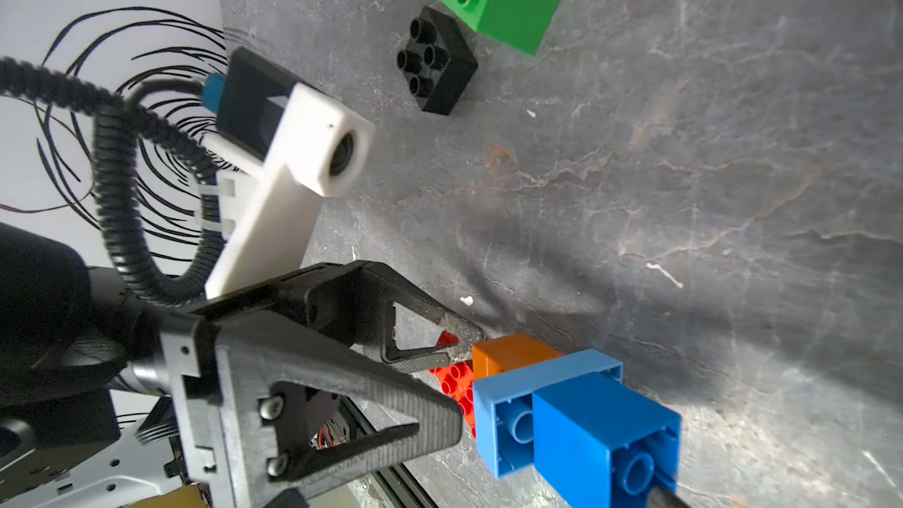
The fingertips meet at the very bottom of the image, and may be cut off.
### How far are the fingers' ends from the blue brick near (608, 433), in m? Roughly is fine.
0.04

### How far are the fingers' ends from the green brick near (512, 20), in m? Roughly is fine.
0.16

